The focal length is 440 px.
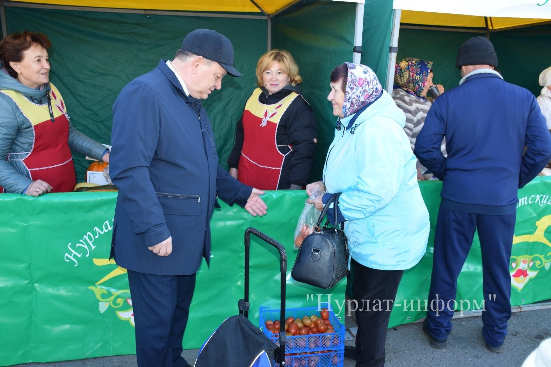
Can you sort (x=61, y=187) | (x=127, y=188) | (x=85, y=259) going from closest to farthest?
(x=127, y=188), (x=85, y=259), (x=61, y=187)

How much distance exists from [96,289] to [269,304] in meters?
1.06

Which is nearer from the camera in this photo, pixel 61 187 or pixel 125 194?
pixel 125 194

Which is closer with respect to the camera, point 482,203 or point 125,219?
point 125,219

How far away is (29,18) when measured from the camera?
13.4 feet

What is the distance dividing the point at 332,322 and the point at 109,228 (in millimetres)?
1478

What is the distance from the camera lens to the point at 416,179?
2258mm

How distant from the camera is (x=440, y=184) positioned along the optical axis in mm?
3008

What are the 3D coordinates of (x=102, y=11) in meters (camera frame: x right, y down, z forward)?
(-1.67, -1.66, 4.25)

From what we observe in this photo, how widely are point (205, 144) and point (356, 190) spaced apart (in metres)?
0.75

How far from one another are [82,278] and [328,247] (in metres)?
1.46

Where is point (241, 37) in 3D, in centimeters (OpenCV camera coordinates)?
(-35, -154, 462)

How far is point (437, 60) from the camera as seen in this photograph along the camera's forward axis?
526 centimetres

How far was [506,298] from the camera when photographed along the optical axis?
111 inches

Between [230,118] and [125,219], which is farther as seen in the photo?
[230,118]

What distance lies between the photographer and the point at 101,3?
416cm

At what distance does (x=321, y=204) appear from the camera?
2.33 metres

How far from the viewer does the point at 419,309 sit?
3.20 meters

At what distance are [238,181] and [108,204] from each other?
2.41ft

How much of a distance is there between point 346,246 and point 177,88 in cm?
112

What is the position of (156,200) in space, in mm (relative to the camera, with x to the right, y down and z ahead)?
(-478, 70, 1766)

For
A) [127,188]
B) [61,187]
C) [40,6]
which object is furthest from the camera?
[40,6]

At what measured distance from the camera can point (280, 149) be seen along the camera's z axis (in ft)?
11.0
